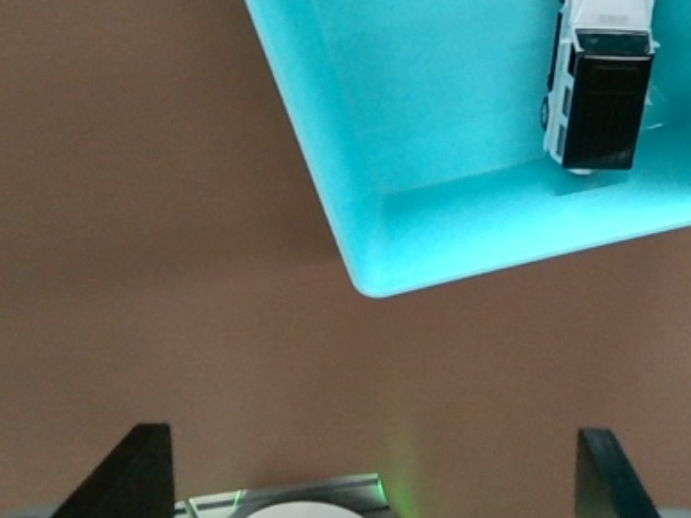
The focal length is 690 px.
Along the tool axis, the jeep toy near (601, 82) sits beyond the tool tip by 23cm.
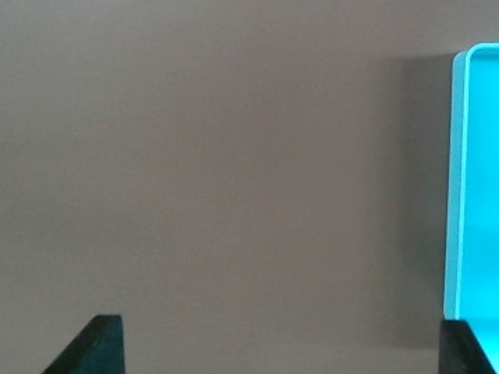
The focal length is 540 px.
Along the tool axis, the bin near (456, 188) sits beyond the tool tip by 37cm.
